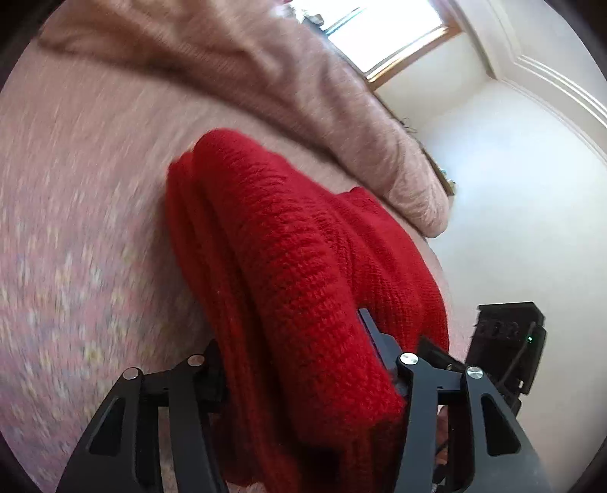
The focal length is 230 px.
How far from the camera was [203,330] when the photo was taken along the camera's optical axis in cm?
13.5

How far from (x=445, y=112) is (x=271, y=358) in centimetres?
308.1

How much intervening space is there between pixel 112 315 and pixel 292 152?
329 millimetres

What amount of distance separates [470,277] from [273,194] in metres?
1.84

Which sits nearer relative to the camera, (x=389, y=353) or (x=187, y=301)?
(x=389, y=353)

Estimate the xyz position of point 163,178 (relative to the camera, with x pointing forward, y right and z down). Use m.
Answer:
(0.161, -0.117, -0.064)

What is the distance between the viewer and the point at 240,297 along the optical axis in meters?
0.09

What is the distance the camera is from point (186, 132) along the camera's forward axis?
0.662 feet

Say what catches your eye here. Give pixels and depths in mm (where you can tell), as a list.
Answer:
- window (379, 27)
- pink flowered bed sheet (76, 247)
- folded red knit garment (303, 247): 84 mm
- pinkish-beige blanket (265, 76): 250 mm

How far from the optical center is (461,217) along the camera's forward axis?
1.61 m

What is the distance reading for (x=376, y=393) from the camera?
0.199ft

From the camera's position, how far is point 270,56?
233 millimetres

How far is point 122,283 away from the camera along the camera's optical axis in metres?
0.11

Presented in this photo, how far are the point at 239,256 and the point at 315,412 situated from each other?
0.206 feet

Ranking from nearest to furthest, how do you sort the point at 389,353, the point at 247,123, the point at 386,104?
1. the point at 389,353
2. the point at 247,123
3. the point at 386,104

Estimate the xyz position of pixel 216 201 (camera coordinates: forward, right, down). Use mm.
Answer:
(102, -40, -25)

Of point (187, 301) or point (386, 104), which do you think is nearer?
point (187, 301)

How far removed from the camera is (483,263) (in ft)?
4.48
